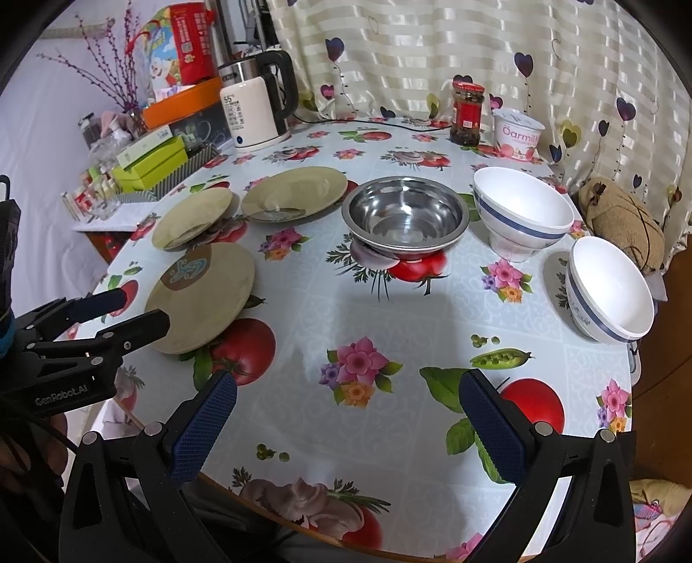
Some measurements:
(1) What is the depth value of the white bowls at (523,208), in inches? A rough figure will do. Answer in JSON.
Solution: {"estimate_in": 9}
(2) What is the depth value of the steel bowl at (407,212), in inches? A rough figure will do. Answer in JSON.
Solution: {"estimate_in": 11}
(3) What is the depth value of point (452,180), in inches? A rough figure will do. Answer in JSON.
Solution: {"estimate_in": 14}
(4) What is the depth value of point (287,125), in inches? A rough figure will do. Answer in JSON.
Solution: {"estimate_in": 21}
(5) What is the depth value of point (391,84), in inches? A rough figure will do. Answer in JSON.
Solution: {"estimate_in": 19}
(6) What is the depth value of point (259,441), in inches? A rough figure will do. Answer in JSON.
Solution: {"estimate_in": 7}
